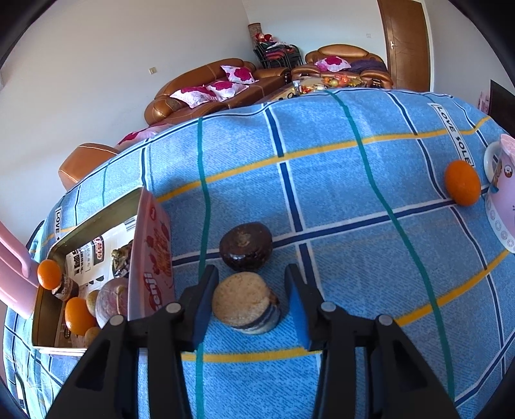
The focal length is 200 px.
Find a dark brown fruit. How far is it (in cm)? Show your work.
Position in the image: (246, 247)
Edges: (219, 246), (272, 246)
Apparent span = 272 - 219 = 53 px
Real span: about 3.6 cm
Depth = focal length * real span / apparent span = 200 * 3.6 / 53 = 13.6 cm
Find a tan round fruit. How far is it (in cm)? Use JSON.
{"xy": [245, 303], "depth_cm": 9.3}
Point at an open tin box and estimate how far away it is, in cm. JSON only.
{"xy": [97, 219], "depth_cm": 17.4}
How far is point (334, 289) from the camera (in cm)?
11.0
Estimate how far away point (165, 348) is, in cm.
5.0
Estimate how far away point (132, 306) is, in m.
0.086
